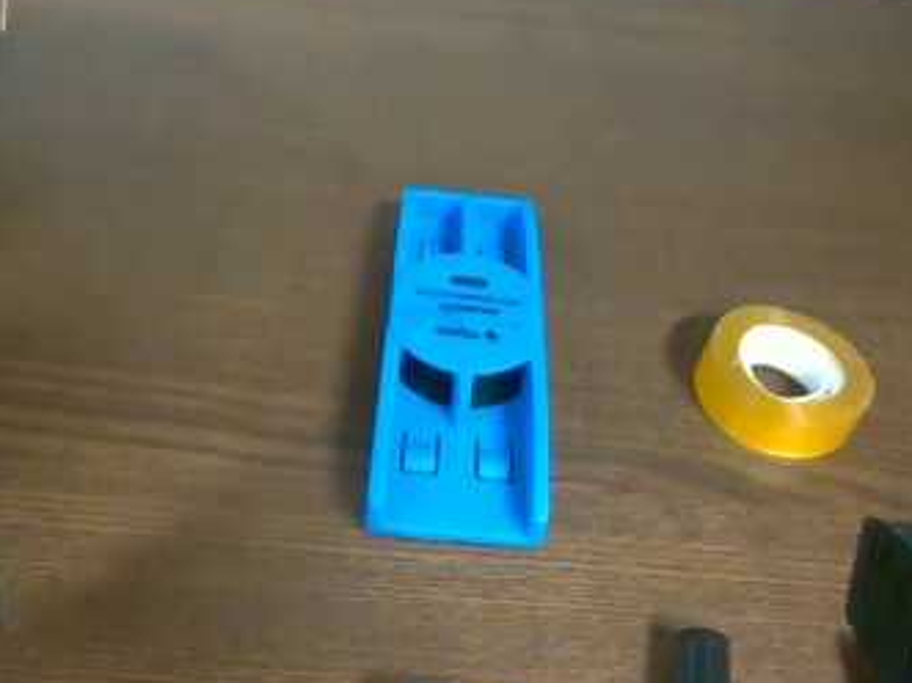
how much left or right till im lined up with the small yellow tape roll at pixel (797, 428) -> 11.9cm right
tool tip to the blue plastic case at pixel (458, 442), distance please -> 18.5cm
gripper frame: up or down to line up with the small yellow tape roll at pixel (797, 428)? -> down
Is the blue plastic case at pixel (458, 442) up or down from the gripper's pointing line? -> down
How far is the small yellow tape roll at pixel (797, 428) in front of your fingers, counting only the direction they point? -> 16.7cm
